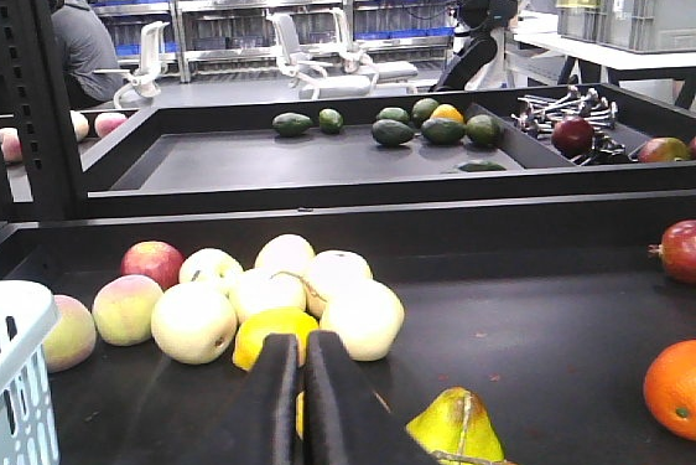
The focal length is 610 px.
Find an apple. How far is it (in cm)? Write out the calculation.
Location: (193, 318)
Edges: (159, 299), (228, 345)
Apparent size = sqrt((228 - 159)^2 + (345 - 299)^2) = 83 px
Actual size ≈ 8.5 cm
Depth = focal length * actual size / apparent size = 610 * 8.5 / 83 = 62.5 cm
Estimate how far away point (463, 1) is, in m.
2.391
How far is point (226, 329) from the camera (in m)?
0.624
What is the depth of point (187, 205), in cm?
93.9
